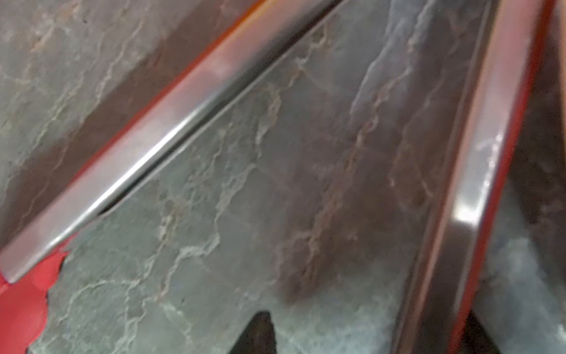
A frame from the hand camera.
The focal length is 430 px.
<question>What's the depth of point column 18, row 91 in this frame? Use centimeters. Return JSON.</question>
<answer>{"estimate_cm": 12.7}</answer>
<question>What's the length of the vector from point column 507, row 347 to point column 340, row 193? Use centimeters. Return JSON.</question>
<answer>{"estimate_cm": 4.9}</answer>
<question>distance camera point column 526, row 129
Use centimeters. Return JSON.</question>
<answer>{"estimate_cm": 8.3}</answer>
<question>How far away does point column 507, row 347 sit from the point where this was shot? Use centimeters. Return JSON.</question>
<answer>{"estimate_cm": 9.6}</answer>
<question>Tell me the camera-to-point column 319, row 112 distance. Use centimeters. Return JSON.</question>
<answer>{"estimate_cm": 9.8}</answer>
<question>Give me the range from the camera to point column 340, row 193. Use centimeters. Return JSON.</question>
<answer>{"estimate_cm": 10.1}</answer>
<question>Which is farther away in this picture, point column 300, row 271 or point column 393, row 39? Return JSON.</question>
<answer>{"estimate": "point column 300, row 271"}</answer>
